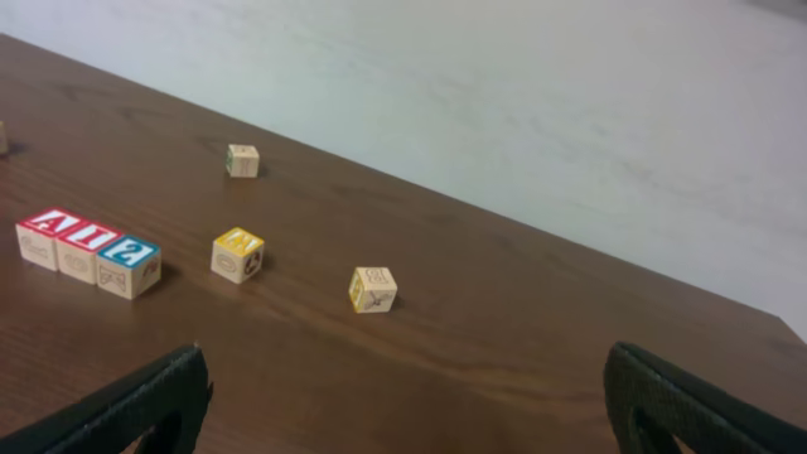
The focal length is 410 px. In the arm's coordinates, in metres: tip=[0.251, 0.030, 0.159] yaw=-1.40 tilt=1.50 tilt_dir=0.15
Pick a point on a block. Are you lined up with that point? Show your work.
Block: at (236, 260)
Where the gripper would land if it went straight down: below the image
Gap right in the image ~ -0.100 m
Gap up in the image ~ 0.210 m
Image right, in the arm's axes = (cos(yaw), sin(yaw)) = (cos(-1.40), sin(-1.40)) = (0.170, -0.985)
Image up, in the arm's axes = (-sin(yaw), cos(yaw)) = (0.985, 0.170)
Move = gap right * image right + gap up * image up = -0.100 * (0.170, -0.985) + 0.210 * (0.985, 0.170) = (0.190, 0.134) m
Target = tip + move = (0.251, 0.030) + (0.190, 0.134) = (0.441, 0.164) m
Length of the move = sqrt(0.190**2 + 0.134**2) = 0.232 m
Lined up (within 0.02 m)? 0.232 >= 0.02, so no
